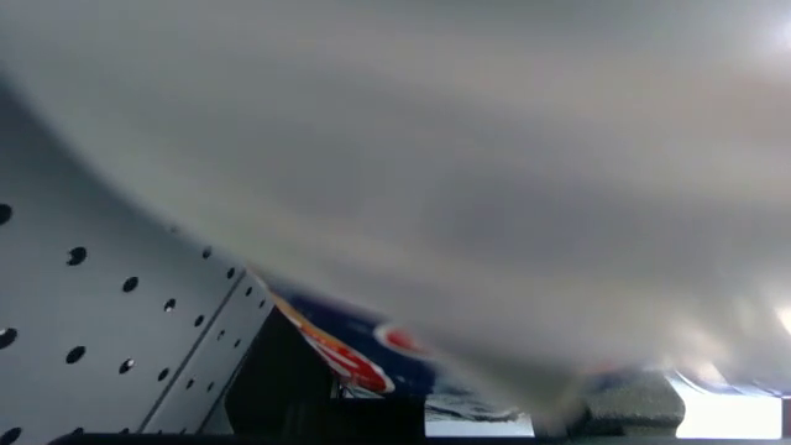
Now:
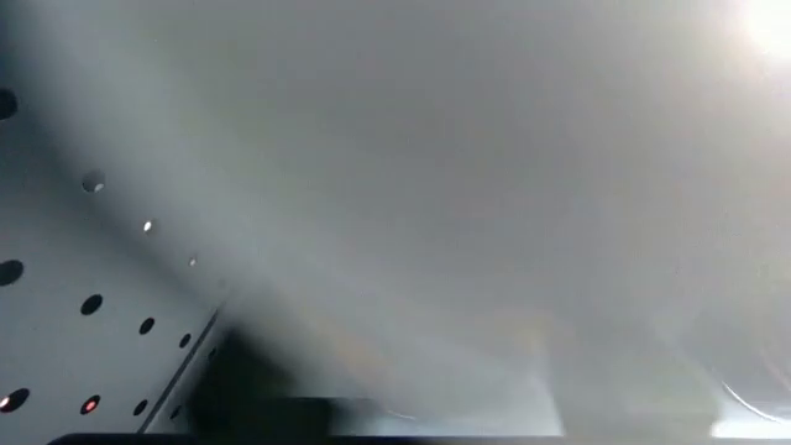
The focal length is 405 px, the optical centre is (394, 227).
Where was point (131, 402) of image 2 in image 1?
[156, 367]
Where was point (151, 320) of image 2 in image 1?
[173, 300]
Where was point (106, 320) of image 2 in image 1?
[141, 297]
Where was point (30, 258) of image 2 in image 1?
[94, 245]
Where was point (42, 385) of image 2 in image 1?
[96, 342]
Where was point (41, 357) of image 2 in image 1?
[97, 321]
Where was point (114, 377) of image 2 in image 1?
[145, 344]
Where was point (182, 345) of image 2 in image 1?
[197, 324]
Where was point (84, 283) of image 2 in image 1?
[127, 266]
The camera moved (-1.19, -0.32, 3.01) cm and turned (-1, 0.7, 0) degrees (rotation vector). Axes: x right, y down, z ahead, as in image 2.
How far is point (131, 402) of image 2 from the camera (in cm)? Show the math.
In image 1: (156, 367)
Lens distortion: small
With the camera's turn undone = (156, 367) rotated by (1, -0.7, 0) degrees = (151, 360)
Disparity in y = 360 - 402 = -42 px
Pixels from centre = 360 - 227 = 133 px
Depth = (focal length * move down - pixels from centre * move ahead) / disparity = (405 * (-0.32) - 133 * 3.01) / (-42) = (-129.6 - 400.33) / (-42) = -529.93 / (-42) = 12.6 cm
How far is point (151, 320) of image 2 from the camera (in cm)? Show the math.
In image 1: (173, 300)
Lens distortion: small
With the camera's turn undone = (173, 300) rotated by (1, -0.7, 0) degrees = (167, 293)
Disparity in y = 293 - 320 = -27 px
Pixels from centre = 293 - 227 = 66 px
Depth = (focal length * move down - pixels from centre * move ahead) / disparity = (405 * (-0.32) - 66 * 3.01) / (-27) = (-129.6 - 198.66) / (-27) = -328.26 / (-27) = 12.2 cm
